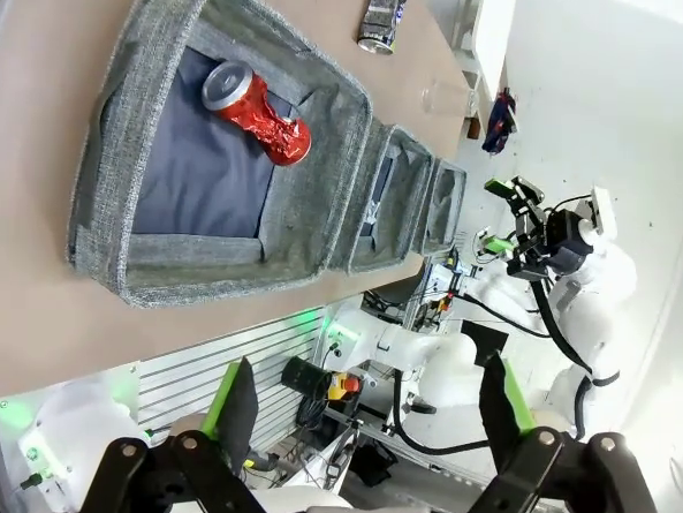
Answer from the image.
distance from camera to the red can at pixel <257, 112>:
0.348m.
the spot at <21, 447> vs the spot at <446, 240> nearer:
The spot at <21, 447>.
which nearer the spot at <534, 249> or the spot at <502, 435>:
The spot at <502, 435>.
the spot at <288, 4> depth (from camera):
0.395m.
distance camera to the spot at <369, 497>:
3.637m.
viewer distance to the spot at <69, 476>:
0.353m.
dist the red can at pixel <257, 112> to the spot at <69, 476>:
0.442m.
